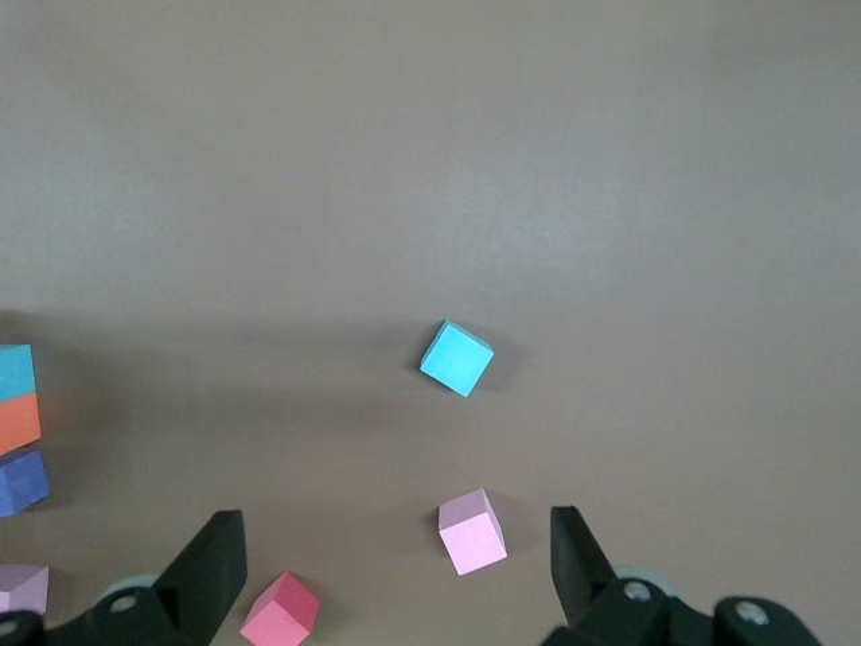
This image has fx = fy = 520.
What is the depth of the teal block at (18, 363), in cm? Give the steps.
True size ≈ 6.0 cm
Edges: (18, 345), (18, 396)
Size in pixels = 396 - 345 = 51 px
Depth = focal length * true size / size in pixels = 520 * 6.0 / 51 = 61.2 cm
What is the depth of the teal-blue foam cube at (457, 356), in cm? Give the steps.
True size ≈ 6.3 cm
Edges: (442, 383), (471, 333)
Size in pixels = sqrt((471 - 442)^2 + (383 - 333)^2) = 58 px
Depth = focal length * true size / size in pixels = 520 * 6.3 / 58 = 56.5 cm
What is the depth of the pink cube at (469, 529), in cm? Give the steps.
True size ≈ 7.9 cm
Edges: (457, 499), (484, 565)
Size in pixels = sqrt((484 - 457)^2 + (565 - 499)^2) = 71 px
Depth = focal length * true size / size in pixels = 520 * 7.9 / 71 = 57.9 cm
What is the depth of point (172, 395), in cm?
63.3
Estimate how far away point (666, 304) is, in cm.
61.8
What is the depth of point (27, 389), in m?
0.62
